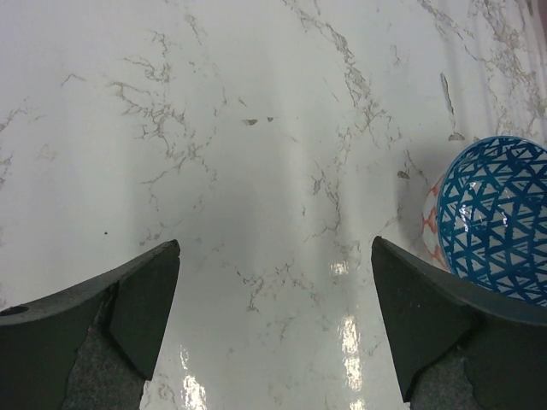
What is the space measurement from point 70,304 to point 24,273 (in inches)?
6.65

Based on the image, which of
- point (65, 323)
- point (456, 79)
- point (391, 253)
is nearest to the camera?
point (65, 323)

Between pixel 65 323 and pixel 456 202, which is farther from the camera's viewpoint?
pixel 456 202

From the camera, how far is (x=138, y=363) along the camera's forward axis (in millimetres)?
105

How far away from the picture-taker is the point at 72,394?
74 millimetres

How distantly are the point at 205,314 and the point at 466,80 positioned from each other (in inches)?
11.32

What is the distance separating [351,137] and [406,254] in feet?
0.513

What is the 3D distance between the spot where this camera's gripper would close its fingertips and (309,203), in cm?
10.3

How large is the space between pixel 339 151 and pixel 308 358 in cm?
15.3

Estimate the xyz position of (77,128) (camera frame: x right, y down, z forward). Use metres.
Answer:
(-0.135, -0.052, 0.222)

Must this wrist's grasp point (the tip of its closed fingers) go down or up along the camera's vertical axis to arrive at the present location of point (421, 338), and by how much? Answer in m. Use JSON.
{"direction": "down", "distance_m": 0.021}

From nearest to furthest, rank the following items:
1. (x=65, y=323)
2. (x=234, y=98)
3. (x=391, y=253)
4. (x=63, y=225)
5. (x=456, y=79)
(x=65, y=323) → (x=391, y=253) → (x=63, y=225) → (x=234, y=98) → (x=456, y=79)

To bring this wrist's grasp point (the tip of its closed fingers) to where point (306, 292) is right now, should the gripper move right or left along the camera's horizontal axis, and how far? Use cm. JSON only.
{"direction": "right", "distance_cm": 2.2}

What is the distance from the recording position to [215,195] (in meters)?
0.235

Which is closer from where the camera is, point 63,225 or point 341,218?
point 63,225

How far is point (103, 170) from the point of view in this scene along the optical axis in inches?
8.76

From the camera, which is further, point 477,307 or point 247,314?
point 247,314

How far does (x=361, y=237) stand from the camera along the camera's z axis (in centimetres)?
25.2

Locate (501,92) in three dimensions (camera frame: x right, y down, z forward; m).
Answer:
(0.198, -0.101, 0.295)

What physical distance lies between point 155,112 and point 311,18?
145 mm

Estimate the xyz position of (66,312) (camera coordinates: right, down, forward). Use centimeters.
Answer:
(-4.7, 2.3, 7.3)

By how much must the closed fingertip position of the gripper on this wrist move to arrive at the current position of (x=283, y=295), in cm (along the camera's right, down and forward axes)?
(0.5, 4.5, 8.6)

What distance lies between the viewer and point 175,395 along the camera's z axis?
0.214 meters

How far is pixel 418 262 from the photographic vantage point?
0.370 ft

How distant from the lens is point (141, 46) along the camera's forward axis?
0.781 ft

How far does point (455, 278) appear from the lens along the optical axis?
0.098 m

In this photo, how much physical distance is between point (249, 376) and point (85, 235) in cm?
14.3
